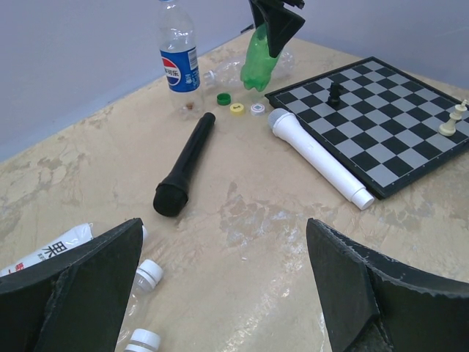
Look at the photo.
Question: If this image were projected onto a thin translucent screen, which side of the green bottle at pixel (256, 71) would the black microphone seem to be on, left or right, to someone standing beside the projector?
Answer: left

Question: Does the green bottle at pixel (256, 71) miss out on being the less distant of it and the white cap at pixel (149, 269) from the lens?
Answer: yes

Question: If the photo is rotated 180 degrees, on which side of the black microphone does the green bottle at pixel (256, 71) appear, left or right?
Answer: left

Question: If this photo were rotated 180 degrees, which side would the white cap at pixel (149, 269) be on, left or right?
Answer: right

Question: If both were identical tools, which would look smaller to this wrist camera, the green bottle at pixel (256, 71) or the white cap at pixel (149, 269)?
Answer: the green bottle

